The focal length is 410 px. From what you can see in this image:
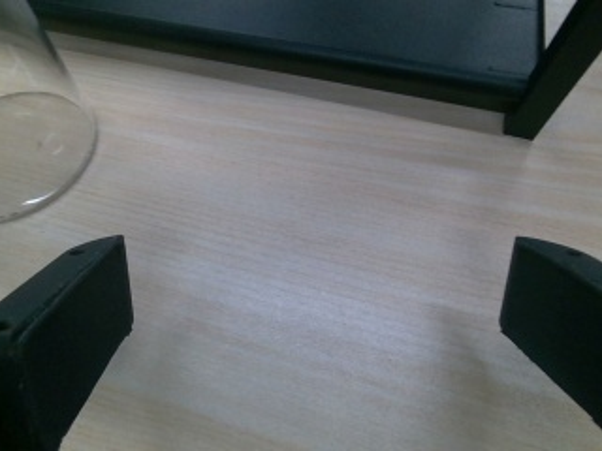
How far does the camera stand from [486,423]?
10.0 cm

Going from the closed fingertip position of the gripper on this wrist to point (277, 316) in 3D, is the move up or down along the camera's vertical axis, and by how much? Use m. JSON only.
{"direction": "down", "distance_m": 0.019}

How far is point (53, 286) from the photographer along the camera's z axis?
63mm

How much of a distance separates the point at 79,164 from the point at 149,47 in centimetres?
6.4

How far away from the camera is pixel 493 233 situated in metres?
0.13

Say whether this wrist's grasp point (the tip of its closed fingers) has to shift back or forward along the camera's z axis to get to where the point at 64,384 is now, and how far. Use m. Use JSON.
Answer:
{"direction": "back", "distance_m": 0.050}

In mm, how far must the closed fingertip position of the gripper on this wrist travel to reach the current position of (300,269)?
10

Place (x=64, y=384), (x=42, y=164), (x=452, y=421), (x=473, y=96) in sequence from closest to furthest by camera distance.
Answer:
(x=64, y=384), (x=452, y=421), (x=42, y=164), (x=473, y=96)

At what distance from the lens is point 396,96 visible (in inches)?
6.08

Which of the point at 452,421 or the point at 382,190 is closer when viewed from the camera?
the point at 452,421

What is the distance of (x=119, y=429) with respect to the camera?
97 millimetres

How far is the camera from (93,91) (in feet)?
0.51

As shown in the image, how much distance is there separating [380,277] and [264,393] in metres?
0.04

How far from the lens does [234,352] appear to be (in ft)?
0.35

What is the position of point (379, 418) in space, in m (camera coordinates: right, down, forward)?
(0.019, 0.047, 0.100)

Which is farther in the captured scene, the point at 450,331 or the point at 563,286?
the point at 450,331

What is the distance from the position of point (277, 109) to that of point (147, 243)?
2.66 inches

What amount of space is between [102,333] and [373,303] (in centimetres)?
7.0

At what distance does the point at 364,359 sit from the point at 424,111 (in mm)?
92

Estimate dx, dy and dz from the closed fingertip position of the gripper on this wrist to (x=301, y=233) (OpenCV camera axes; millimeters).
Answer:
(-2, -4, 13)

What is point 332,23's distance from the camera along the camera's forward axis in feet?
0.53

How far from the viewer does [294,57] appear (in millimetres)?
150

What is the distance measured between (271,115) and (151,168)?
4.7cm

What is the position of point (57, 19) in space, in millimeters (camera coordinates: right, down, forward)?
(-101, -86, 163)

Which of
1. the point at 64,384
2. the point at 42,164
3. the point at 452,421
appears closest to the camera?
the point at 64,384

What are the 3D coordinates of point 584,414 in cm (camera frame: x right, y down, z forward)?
(6.8, 4.6, 10.2)

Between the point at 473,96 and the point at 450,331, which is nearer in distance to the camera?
the point at 450,331
